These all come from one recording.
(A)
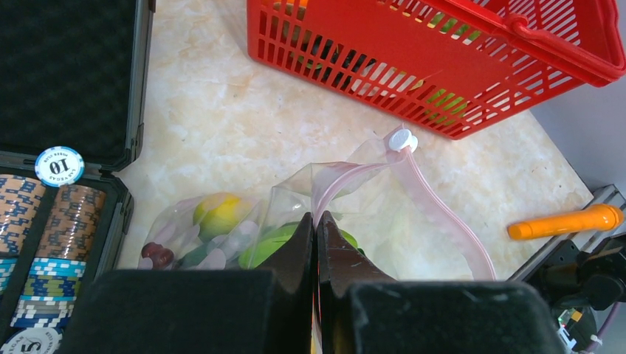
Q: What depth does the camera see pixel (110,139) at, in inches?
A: 12.8 inches
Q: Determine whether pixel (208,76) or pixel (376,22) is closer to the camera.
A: Pixel (376,22)
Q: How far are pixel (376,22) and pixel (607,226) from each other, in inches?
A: 21.7 inches
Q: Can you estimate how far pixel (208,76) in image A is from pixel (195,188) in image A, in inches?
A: 6.7 inches
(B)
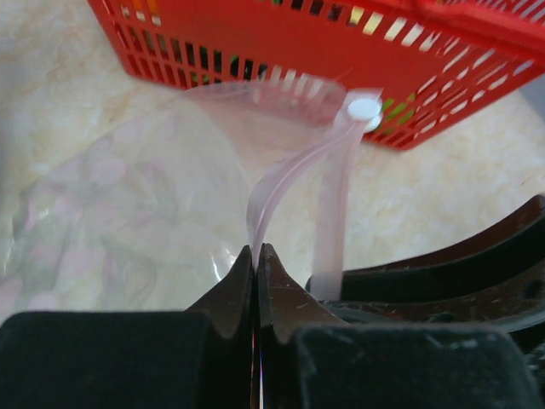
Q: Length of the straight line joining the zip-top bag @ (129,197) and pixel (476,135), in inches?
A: 18.8 inches
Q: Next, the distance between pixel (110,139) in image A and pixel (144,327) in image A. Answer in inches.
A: 14.2 inches
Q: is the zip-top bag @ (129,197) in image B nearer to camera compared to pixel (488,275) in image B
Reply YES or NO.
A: NO
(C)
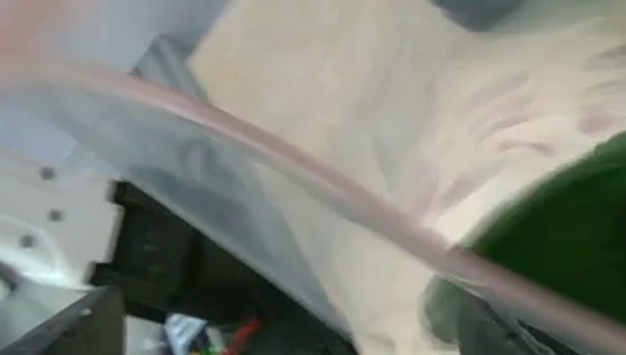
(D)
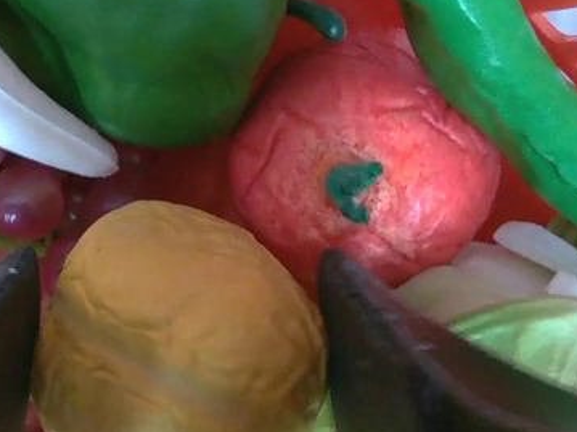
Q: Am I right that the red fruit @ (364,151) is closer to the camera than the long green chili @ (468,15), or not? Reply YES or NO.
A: NO
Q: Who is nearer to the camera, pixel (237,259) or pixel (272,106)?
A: Pixel (237,259)
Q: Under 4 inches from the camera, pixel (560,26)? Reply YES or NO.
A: NO
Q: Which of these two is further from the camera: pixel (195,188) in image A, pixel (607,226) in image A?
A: Pixel (607,226) in image A
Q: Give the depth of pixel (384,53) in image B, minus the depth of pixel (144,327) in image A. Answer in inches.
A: 11.5 inches
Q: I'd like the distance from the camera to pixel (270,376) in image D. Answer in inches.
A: 4.4 inches
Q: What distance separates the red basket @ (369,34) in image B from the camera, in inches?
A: 12.0 inches
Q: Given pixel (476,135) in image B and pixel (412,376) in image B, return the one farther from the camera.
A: Pixel (476,135) in image B
